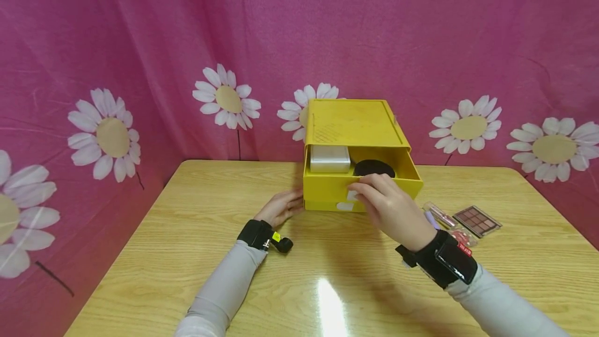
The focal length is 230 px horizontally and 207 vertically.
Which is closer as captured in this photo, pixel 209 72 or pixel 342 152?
pixel 342 152

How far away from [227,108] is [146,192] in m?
0.304

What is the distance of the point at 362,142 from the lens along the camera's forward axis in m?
0.434

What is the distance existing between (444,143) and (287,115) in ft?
1.447

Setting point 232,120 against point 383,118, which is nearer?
point 383,118

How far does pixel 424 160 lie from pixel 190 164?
0.704m

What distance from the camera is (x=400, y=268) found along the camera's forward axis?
0.463 metres

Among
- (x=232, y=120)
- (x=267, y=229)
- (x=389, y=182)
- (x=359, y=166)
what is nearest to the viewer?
(x=389, y=182)

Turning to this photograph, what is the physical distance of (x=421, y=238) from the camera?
0.986 ft

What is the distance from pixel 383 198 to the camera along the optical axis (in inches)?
12.12

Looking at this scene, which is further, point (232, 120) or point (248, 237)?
point (232, 120)

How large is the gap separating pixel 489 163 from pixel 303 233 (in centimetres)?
59.0

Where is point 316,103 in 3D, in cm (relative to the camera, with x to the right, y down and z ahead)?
(4.8, -16.9, 54.8)

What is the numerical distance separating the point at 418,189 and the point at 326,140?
179 millimetres

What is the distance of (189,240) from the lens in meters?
0.516

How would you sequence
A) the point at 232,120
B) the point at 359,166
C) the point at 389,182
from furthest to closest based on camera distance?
the point at 232,120, the point at 359,166, the point at 389,182

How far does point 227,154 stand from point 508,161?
32.52 inches

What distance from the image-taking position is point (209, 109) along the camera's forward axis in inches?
24.15

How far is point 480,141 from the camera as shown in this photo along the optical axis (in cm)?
62.2

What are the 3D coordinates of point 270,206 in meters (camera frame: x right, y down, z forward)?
(-0.053, 0.086, 0.487)

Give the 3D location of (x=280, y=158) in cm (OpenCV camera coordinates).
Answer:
(-4.7, -3.4, 73.2)

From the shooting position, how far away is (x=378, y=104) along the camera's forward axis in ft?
1.767

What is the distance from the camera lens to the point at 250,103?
0.574 metres
